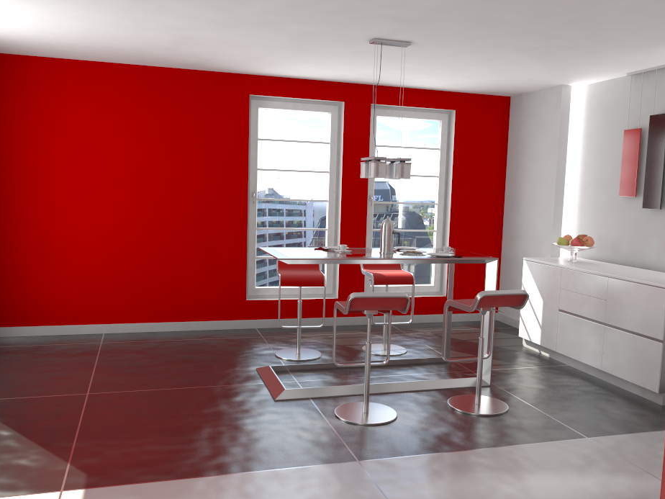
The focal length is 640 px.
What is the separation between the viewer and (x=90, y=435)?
3.75m

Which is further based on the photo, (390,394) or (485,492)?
(390,394)

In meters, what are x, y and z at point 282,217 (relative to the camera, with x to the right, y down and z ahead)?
(-0.53, -0.34, 6.82)

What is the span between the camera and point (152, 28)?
4.69 m

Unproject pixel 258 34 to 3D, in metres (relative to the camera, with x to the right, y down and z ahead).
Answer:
(-0.55, -1.59, 4.77)

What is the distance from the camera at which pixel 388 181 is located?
23.3 feet

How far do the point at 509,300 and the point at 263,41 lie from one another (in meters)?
2.71

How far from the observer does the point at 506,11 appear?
3.92 m

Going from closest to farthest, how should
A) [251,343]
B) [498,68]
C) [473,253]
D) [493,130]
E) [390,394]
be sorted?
[390,394]
[473,253]
[498,68]
[251,343]
[493,130]

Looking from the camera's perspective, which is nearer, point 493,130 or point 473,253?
point 473,253

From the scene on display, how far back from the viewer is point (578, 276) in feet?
17.7

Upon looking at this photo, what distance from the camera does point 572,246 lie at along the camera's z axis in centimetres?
574

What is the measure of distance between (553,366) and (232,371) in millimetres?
2772

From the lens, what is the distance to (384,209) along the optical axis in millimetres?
7135

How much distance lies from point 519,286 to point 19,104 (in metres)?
5.39

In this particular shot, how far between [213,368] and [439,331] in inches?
105

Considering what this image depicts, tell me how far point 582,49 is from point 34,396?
4.72m

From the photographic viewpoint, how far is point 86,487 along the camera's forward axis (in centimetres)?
310

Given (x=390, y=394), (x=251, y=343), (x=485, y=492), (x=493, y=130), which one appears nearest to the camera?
(x=485, y=492)

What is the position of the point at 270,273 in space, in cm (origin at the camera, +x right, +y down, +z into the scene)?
(-66, 25, 684)

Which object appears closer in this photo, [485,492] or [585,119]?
[485,492]

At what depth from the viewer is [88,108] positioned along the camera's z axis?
6071 millimetres

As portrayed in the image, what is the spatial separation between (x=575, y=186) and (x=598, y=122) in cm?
69
